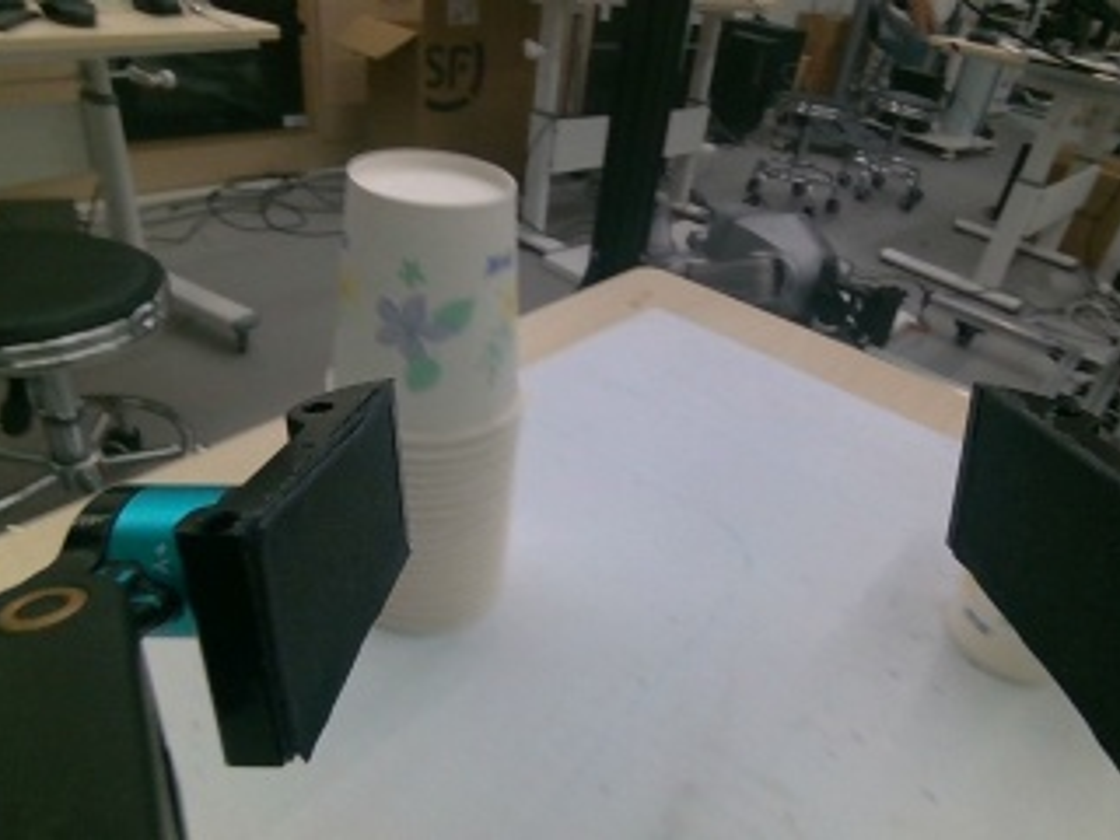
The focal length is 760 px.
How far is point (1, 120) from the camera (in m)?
1.421
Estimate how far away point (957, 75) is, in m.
3.975
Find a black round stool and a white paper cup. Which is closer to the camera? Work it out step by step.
Black round stool: pixel (8, 306), depth ≈ 86.5 cm
White paper cup: pixel (428, 253), depth ≈ 23.0 cm
Depths: 23.0 < 86.5
Closer: white paper cup
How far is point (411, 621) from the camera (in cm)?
30.9
